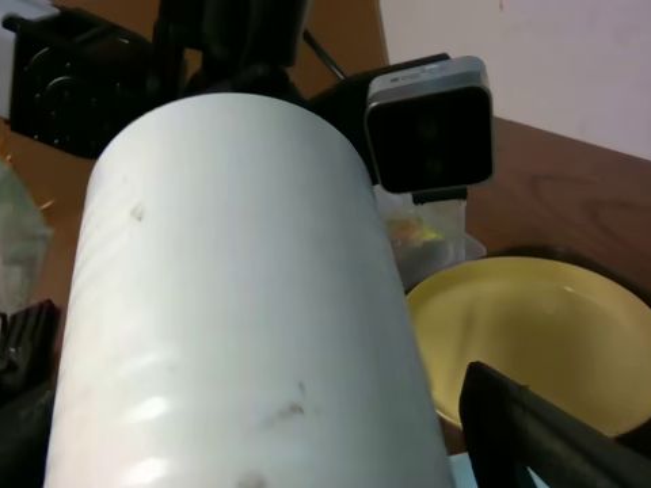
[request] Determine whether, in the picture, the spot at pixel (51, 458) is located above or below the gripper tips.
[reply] below
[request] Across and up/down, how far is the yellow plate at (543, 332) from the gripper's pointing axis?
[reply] 225 mm right, 145 mm down
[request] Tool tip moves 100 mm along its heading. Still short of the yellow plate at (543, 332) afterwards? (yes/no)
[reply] yes
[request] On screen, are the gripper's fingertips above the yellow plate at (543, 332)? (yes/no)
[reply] no
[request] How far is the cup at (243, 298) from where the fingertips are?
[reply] 40 mm
